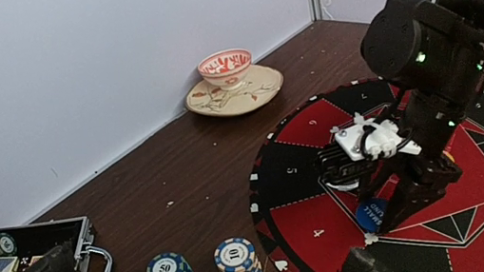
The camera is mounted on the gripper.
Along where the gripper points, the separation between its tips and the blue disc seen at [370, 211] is 180 millimeters.
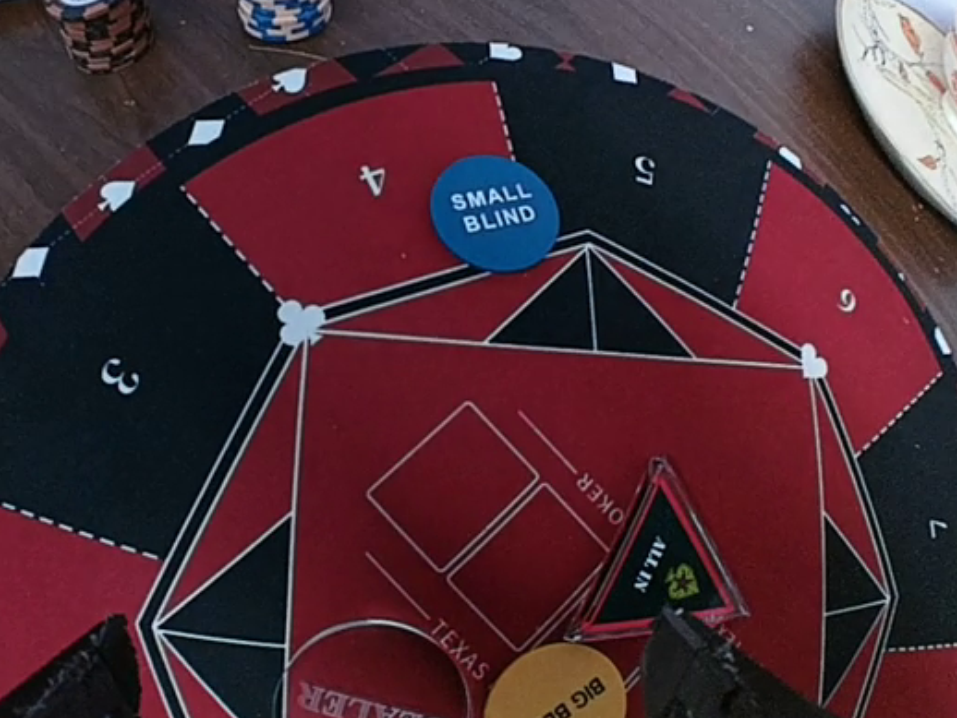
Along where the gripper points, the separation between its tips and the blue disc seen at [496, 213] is 159 millimeters.
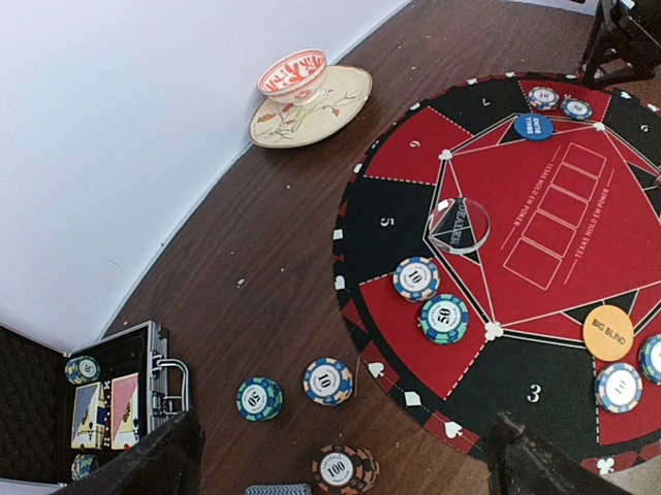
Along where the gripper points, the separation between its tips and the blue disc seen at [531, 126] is 320 millimeters.
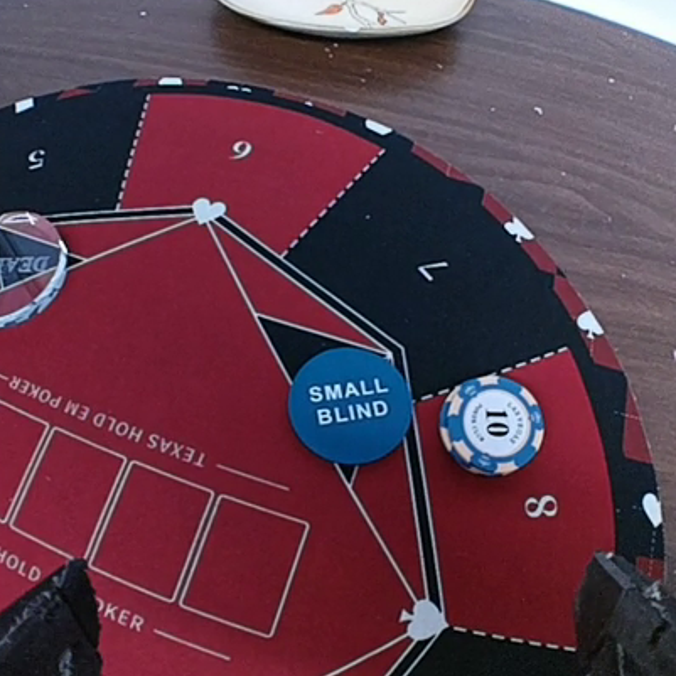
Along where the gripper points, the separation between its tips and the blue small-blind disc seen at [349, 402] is 124 millimeters.
